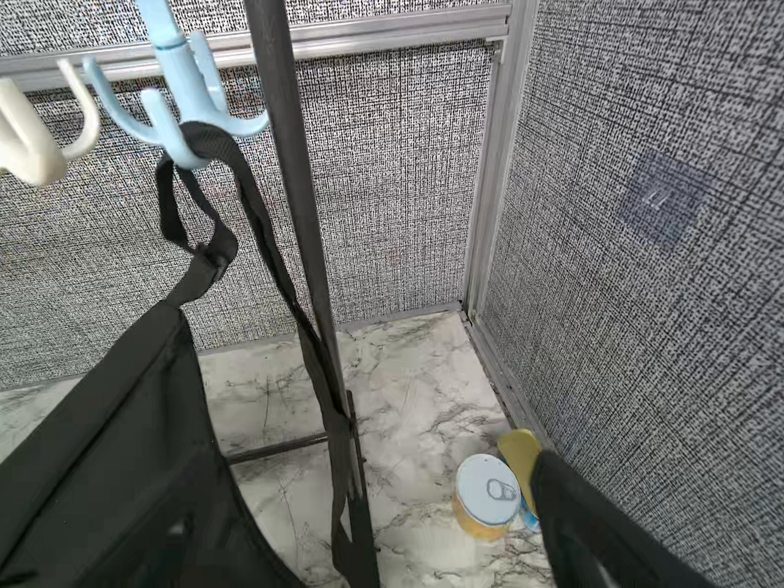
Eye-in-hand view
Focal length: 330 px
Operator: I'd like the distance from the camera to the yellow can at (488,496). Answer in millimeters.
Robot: 396 millimeters
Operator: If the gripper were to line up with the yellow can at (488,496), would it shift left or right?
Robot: right
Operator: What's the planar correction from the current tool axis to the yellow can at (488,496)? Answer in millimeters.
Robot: 134 millimeters to the right and 300 millimeters down
